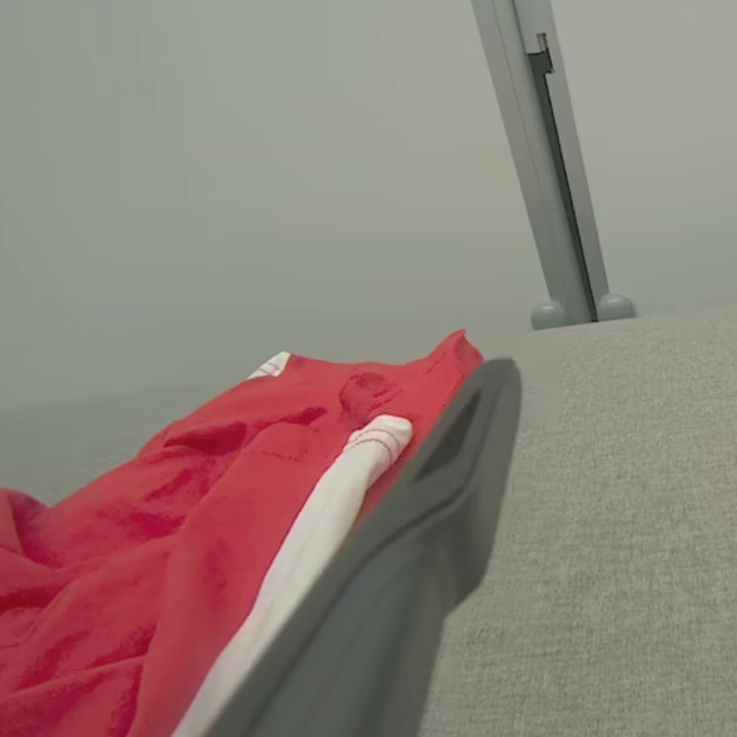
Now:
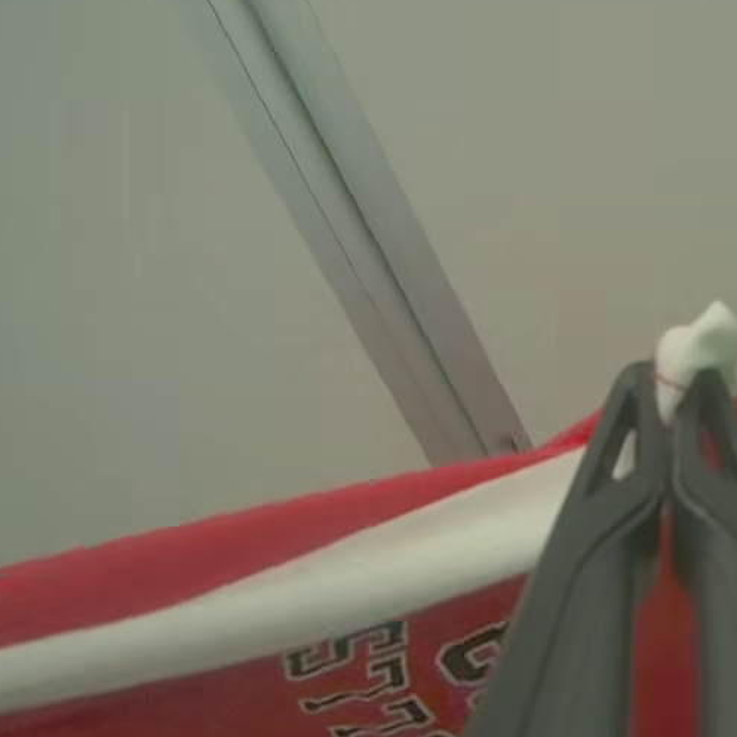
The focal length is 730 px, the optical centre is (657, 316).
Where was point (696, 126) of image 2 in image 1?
out of view
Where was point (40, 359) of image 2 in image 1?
out of view
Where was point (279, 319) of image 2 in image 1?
out of view
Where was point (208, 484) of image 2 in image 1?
[317, 5]
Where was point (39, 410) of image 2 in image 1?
out of view
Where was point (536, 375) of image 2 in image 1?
out of view
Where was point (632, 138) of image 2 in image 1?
out of view
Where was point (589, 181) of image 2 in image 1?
out of view
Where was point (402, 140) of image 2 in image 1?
out of view
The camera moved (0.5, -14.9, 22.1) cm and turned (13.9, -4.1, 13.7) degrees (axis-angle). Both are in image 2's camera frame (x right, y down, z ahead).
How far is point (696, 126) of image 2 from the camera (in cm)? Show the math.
Same point in image 1: out of view, so can't triangulate
Depth by eye ≈ 41.5 cm
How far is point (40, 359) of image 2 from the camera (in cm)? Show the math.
Same point in image 1: out of view, so can't triangulate
Depth by eye ≈ 45.1 cm
